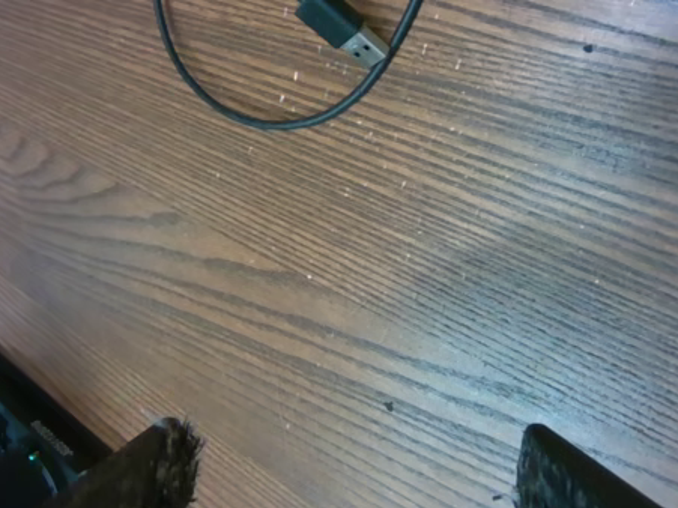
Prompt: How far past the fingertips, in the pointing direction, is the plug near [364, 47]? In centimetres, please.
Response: 10.3

